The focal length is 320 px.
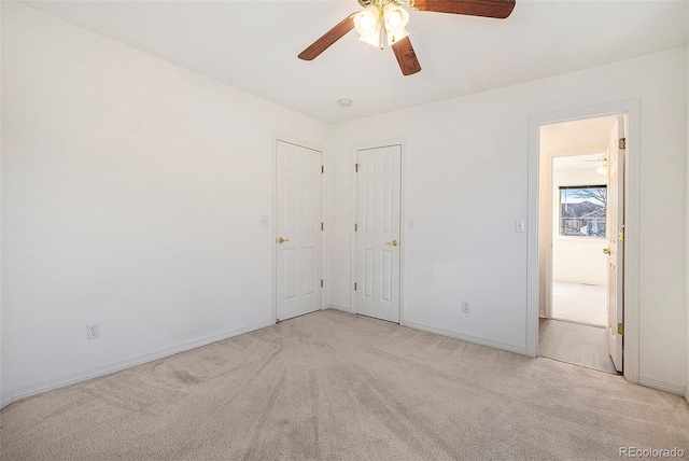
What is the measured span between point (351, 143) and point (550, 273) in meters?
3.04

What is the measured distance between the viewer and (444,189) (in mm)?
3336

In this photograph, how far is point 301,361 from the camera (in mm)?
2623

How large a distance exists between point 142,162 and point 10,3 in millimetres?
1120

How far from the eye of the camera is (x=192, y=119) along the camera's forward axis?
283 cm

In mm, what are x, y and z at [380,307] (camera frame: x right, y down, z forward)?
(439, 938, 3838)

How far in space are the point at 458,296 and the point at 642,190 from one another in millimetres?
1697

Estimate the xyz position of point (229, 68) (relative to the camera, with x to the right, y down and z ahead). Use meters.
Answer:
(-0.99, -1.40, 2.72)

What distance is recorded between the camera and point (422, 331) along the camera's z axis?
3.45 m

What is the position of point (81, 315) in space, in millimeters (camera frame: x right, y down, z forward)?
(-1862, 598, 2229)

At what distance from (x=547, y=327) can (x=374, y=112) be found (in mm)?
3222

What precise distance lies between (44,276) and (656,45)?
450 cm

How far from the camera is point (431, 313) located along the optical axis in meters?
3.42

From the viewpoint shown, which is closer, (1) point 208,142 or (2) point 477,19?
(2) point 477,19

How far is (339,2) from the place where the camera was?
1.86 meters

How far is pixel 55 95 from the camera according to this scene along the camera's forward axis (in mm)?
2107

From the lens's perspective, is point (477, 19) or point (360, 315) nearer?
point (477, 19)

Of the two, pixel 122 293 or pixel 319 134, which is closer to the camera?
pixel 122 293

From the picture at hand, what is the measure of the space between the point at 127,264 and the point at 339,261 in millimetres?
2394

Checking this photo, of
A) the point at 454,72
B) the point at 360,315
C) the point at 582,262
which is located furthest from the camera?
the point at 582,262

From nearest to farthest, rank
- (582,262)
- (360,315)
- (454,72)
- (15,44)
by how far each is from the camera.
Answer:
(15,44) → (454,72) → (360,315) → (582,262)

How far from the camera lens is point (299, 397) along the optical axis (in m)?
2.07

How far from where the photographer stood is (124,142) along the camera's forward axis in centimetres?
242
